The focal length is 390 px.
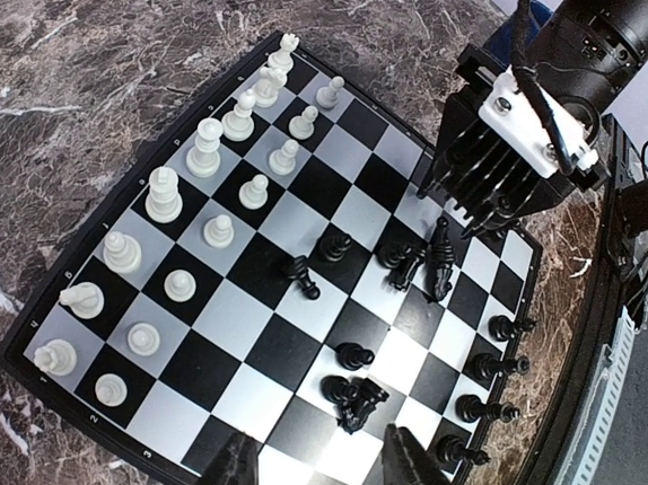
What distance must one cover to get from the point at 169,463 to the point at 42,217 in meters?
0.15

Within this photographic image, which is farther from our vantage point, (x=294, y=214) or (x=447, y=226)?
(x=447, y=226)

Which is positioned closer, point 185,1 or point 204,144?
point 204,144

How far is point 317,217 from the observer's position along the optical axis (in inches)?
8.91

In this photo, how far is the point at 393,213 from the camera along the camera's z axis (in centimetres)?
24.8

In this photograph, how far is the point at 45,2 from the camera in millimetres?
207

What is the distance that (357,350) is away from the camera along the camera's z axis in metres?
0.20

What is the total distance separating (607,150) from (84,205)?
2.071ft

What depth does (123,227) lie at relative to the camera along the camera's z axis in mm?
183

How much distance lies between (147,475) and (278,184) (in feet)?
0.59

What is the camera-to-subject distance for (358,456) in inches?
7.75

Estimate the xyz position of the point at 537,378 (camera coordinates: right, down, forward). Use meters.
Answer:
(0.185, 0.116, 0.285)

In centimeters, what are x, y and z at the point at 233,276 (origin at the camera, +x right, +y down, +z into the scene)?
(-4.7, 1.8, 19.8)

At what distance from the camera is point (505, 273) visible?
10.86 inches

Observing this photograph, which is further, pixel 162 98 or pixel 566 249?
pixel 566 249

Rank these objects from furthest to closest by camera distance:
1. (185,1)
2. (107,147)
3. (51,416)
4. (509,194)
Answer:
(185,1) → (107,147) → (51,416) → (509,194)

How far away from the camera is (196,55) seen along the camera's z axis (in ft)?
0.80

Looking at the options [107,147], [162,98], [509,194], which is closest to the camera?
[509,194]

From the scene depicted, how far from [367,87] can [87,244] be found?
23.4 centimetres

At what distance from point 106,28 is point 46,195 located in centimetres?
13.6

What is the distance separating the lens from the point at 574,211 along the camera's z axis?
368 millimetres

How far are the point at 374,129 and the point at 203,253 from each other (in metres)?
0.15

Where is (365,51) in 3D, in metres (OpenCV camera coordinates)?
(0.037, -0.165, 0.307)
